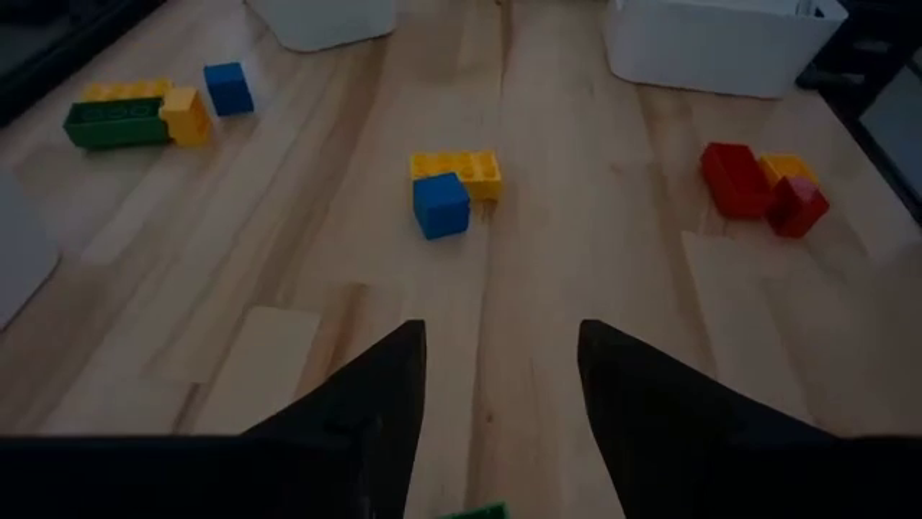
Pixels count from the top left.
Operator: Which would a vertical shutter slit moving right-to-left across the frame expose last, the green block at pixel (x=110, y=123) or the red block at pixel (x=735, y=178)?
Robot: the green block
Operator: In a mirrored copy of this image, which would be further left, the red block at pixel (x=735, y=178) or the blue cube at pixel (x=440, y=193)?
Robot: the red block
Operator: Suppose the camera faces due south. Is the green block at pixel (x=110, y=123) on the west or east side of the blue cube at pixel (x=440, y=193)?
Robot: east
